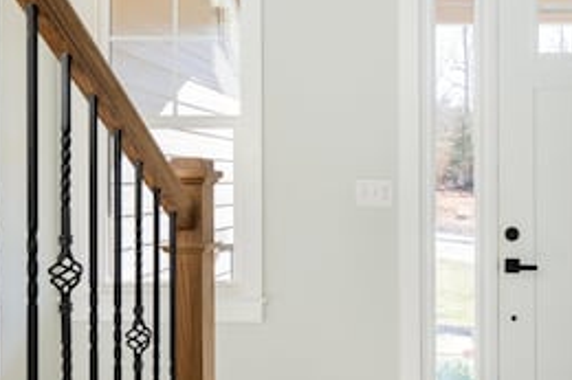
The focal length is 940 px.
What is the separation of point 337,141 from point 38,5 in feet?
8.22

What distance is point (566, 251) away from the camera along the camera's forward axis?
3.86 metres

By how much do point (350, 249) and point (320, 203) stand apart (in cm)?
23

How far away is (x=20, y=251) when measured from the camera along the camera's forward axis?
11.9ft

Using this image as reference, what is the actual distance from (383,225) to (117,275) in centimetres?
194

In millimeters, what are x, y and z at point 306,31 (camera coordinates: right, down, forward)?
(92, -669, 4010)

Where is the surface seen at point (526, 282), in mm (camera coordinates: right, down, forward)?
(1014, 392, 3890)

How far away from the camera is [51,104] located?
410cm

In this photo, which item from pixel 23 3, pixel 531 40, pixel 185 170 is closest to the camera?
pixel 23 3

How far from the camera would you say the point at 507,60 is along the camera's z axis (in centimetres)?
389

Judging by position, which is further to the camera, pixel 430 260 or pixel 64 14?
pixel 430 260

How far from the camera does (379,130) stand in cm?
397

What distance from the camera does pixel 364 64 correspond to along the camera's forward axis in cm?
398

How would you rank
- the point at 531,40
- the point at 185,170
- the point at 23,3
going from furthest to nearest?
the point at 531,40 > the point at 185,170 > the point at 23,3

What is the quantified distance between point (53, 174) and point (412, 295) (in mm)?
1566

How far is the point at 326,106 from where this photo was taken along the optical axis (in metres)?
4.01

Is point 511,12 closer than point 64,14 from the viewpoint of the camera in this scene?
No

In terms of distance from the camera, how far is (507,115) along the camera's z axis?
389 centimetres

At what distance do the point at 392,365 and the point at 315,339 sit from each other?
1.13ft

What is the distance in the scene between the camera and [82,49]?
1.72 m

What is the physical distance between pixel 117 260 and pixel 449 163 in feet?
6.97

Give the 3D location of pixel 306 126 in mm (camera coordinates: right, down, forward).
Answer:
(93, -270, 4018)

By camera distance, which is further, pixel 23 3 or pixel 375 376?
pixel 375 376
